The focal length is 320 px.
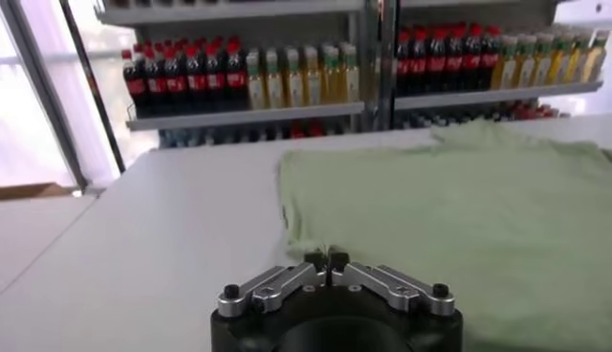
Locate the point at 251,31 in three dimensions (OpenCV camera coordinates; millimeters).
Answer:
(-242, -627, 1328)

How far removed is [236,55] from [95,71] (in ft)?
3.149

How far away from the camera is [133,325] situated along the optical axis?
0.997 feet

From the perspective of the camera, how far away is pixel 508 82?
4.054 feet

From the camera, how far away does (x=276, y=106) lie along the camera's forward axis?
1.185 meters

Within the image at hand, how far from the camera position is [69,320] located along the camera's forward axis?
313 millimetres

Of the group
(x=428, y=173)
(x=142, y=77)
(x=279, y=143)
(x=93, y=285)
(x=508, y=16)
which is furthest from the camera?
(x=508, y=16)

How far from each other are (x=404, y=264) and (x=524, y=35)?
1299 mm

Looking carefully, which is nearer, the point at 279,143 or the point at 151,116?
the point at 279,143

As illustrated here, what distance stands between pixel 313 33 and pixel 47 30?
1307 millimetres

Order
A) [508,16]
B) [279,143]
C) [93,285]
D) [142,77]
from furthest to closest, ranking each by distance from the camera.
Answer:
[508,16], [142,77], [279,143], [93,285]

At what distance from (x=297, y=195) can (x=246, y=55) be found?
833mm

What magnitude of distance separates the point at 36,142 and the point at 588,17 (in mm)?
2924

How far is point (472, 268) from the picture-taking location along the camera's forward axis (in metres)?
0.342

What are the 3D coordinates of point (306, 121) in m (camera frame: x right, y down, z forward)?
(-0.010, -0.244, 1.348)

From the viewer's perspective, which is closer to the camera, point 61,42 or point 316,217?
point 316,217

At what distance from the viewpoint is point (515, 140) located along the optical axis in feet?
2.088

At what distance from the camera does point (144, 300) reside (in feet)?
1.085

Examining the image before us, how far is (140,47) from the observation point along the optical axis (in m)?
1.150

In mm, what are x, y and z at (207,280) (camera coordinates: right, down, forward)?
(-115, 114, 353)

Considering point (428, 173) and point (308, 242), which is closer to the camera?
point (308, 242)

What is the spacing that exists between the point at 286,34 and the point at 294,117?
1.393ft

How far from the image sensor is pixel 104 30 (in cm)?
144.2
